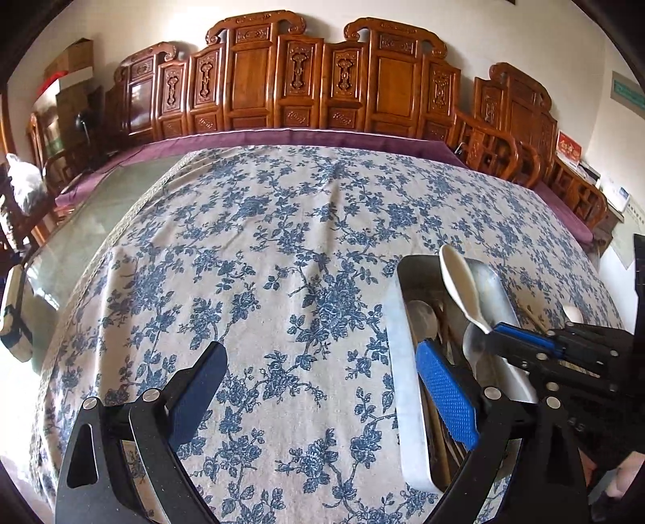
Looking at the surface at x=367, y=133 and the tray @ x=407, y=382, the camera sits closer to the tray @ x=407, y=382.
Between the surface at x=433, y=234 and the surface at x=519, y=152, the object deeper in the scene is the surface at x=519, y=152.
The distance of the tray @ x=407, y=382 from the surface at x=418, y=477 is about seven centimetres.
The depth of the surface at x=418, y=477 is eleven centimetres.
